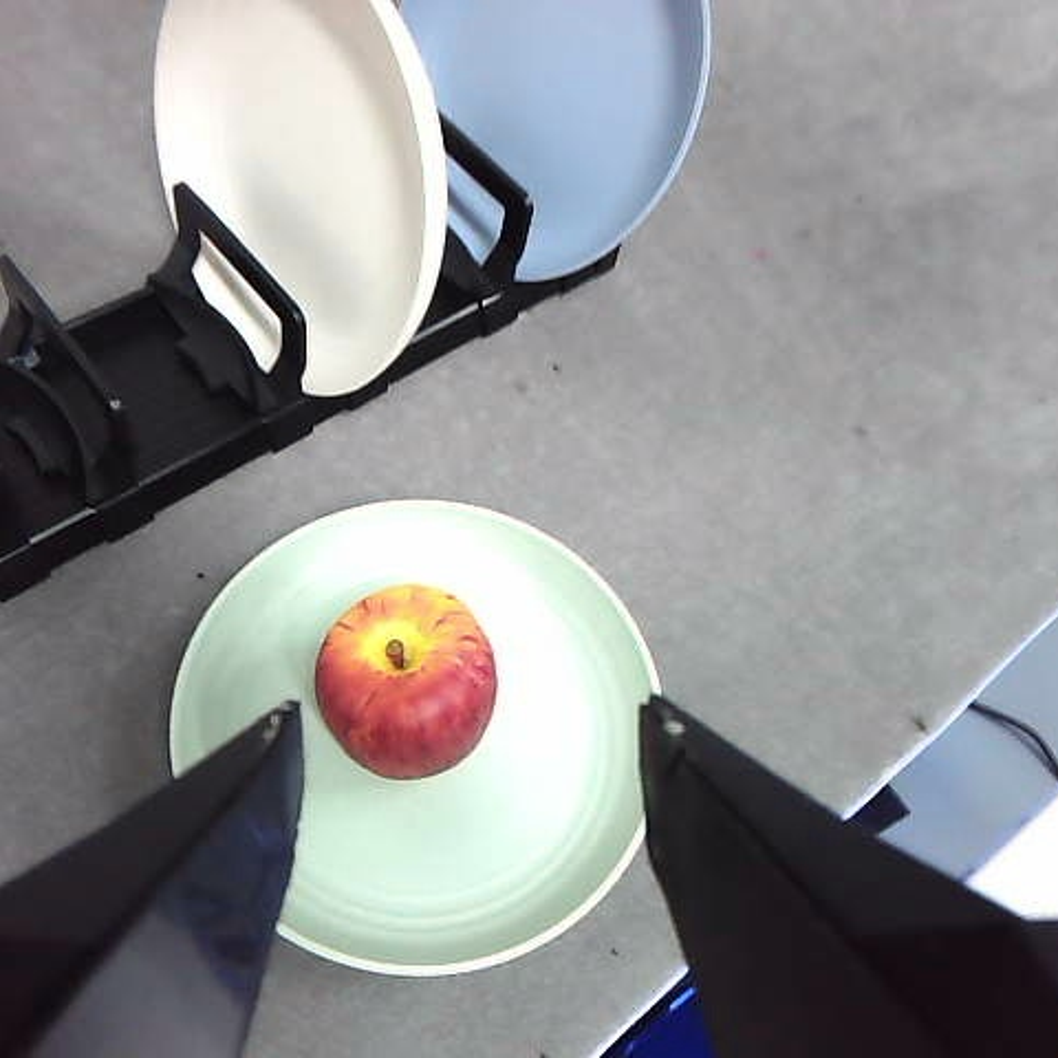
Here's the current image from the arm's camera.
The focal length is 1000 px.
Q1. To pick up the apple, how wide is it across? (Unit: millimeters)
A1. Roughly 68 millimeters.

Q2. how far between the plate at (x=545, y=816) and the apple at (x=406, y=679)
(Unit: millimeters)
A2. Roughly 92 millimeters.

